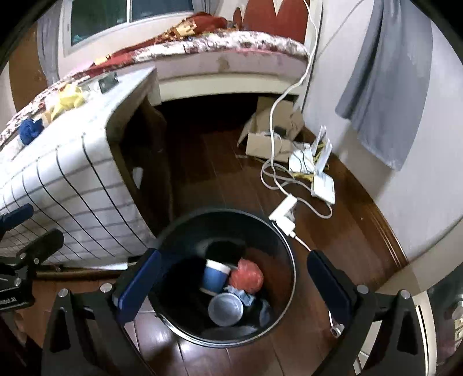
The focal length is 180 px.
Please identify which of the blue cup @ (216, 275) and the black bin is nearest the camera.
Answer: The black bin
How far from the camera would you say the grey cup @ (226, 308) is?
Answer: Roughly 0.367 m
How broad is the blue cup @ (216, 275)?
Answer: Roughly 0.063 m
